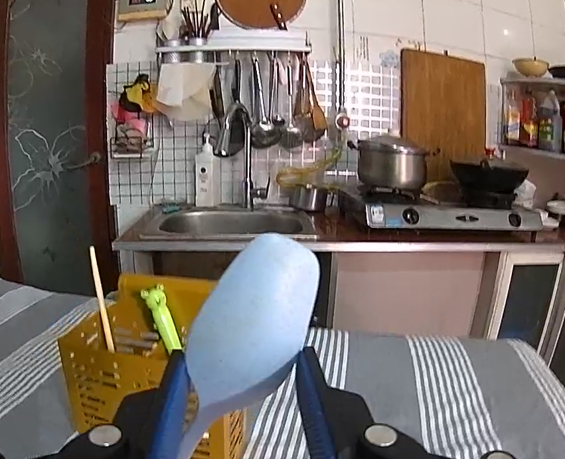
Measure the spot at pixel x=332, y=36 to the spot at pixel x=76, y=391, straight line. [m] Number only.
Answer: 1.60
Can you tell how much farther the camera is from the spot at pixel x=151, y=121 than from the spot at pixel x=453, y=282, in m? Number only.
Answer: 0.29
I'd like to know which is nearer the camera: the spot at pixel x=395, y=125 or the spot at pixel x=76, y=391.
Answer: spot at pixel x=76, y=391
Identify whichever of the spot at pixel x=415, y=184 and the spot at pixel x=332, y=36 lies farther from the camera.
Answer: spot at pixel x=332, y=36
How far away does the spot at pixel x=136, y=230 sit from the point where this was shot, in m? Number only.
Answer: 1.19
